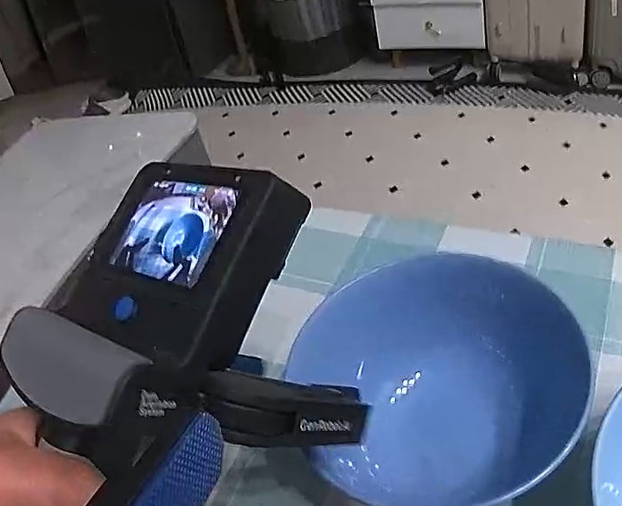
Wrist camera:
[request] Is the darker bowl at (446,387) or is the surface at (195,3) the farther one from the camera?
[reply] Probably the surface at (195,3).
